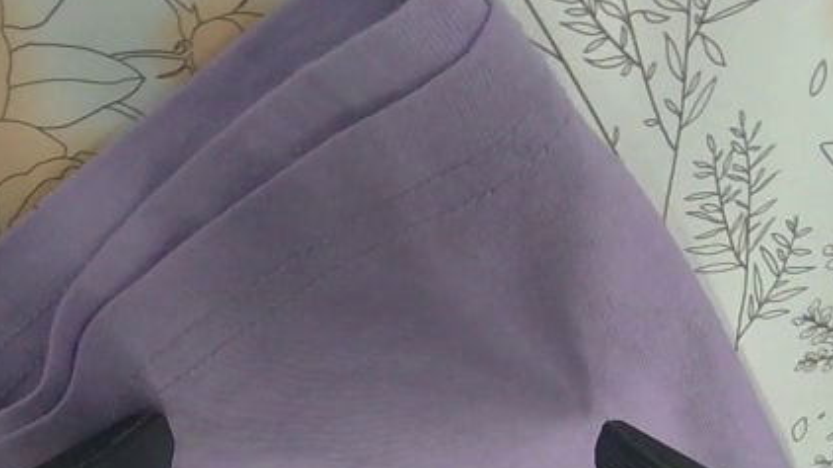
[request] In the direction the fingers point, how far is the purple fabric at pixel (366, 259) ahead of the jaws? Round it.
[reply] 2 centimetres.
